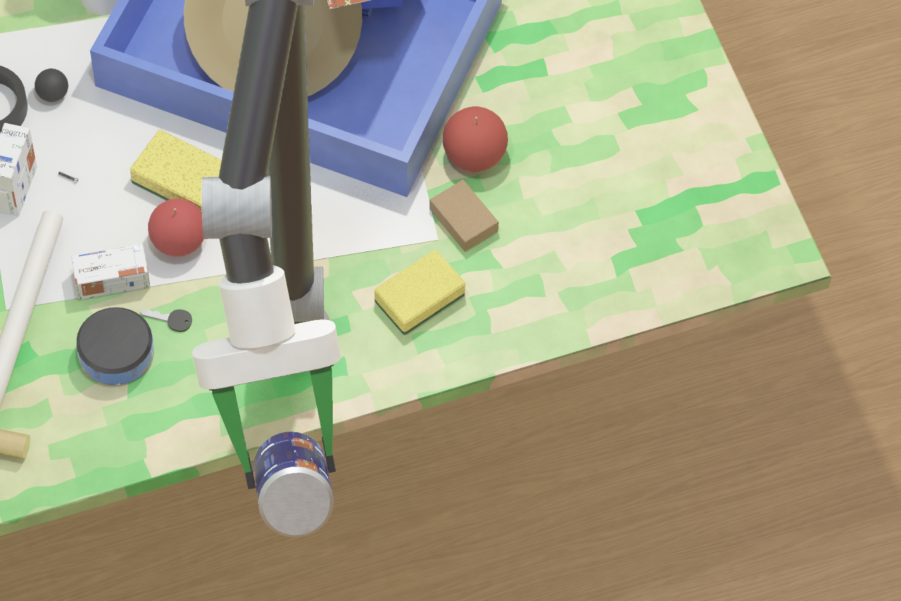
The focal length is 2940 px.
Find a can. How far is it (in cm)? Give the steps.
Position in the image: (115, 345)
Edge pixels: (107, 308), (122, 383)
Apparent size = sqrt((122 - 107)^2 + (383 - 308)^2) = 76 px
Actual size: about 8.8 cm
Depth = focal length * actual size / apparent size = 2940 * 8.8 / 76 = 340.4 cm
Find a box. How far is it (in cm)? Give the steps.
Position in the image: (110, 271)
Edge pixels: (74, 278), (146, 265)
Apparent size = sqrt((146 - 74)^2 + (278 - 265)^2) = 73 px
Actual size: about 8.2 cm
Depth = focal length * actual size / apparent size = 2940 * 8.2 / 73 = 330.2 cm
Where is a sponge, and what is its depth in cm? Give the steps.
Position in the image: (419, 292)
Edge pixels: (385, 314), (453, 270)
Apparent size = sqrt((453 - 385)^2 + (314 - 270)^2) = 81 px
Actual size: about 9.3 cm
Depth = focal length * actual size / apparent size = 2940 * 9.3 / 81 = 337.6 cm
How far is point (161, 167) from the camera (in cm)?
339.3
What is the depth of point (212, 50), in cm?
346.4
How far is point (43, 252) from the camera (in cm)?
334.1
